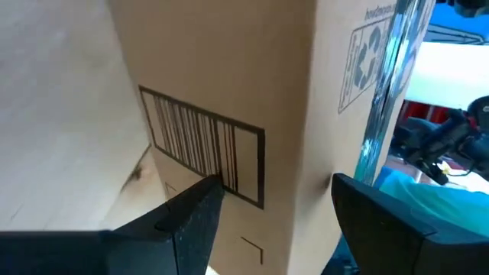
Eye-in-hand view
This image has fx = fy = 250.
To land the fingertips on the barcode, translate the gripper 28 mm to the left, 16 mm up and 1 mm back.
